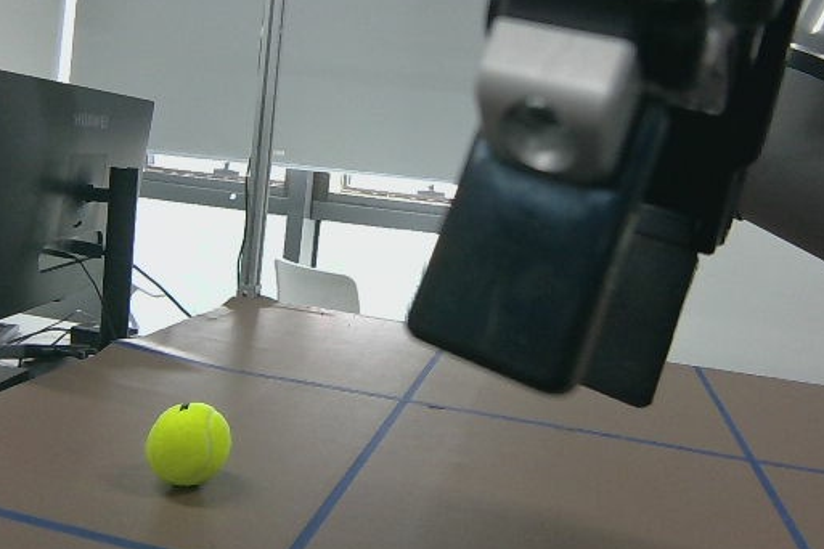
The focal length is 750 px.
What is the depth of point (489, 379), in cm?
101.6
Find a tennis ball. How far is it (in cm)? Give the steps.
Pixel: (188, 437)
Endpoints: (160, 416), (216, 471)
Span in the image = √((216 − 160)² + (471 − 416)²) = 78 px
Real span ≈ 6.6 cm
Depth = focal length × real span ÷ span in the image = 750 × 6.6 ÷ 78 = 63.5 cm
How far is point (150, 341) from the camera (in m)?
1.024
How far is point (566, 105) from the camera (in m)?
0.083
